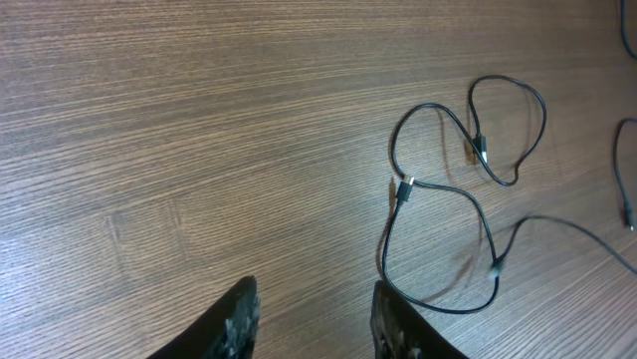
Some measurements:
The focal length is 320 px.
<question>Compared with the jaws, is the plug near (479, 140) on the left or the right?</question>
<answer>Right</answer>
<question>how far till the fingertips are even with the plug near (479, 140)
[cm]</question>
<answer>24.9 centimeters</answer>
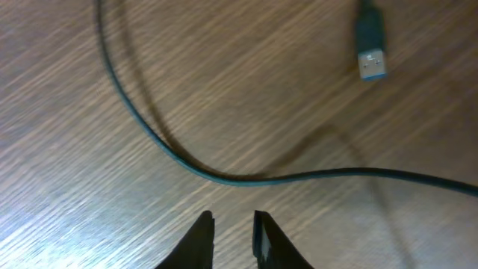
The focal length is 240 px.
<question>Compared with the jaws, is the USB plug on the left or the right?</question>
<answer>Right</answer>
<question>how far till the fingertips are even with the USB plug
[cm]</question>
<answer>8.2 centimeters</answer>
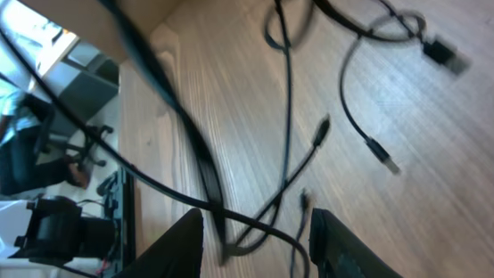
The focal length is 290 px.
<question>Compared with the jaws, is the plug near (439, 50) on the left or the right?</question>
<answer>Right</answer>
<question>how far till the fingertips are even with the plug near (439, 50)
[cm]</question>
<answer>24.9 centimeters</answer>
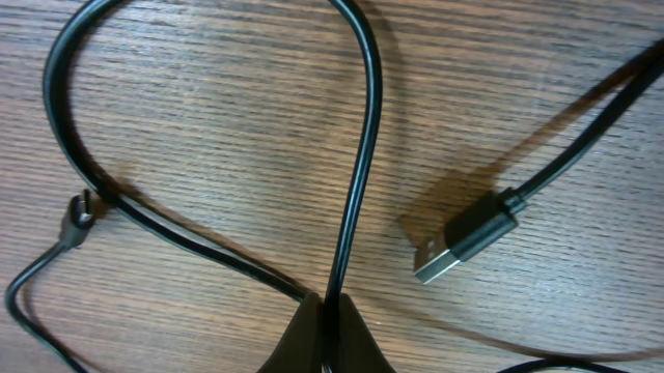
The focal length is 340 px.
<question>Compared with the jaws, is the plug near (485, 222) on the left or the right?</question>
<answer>Right</answer>
